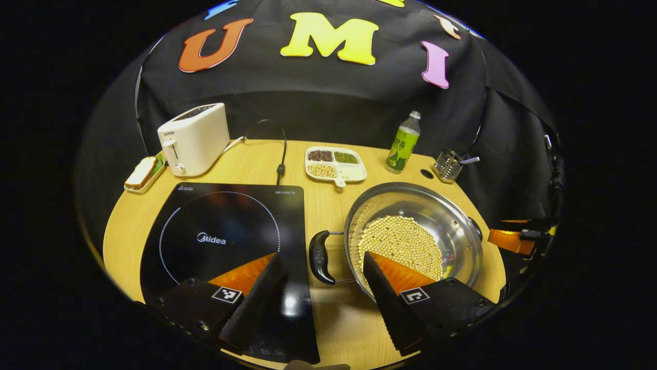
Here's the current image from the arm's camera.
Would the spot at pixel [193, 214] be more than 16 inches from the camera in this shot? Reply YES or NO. NO
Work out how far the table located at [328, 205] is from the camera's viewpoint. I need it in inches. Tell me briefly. Approximately 13.0 inches.
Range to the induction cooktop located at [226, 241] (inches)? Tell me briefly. Somewhere near 7.0 inches.
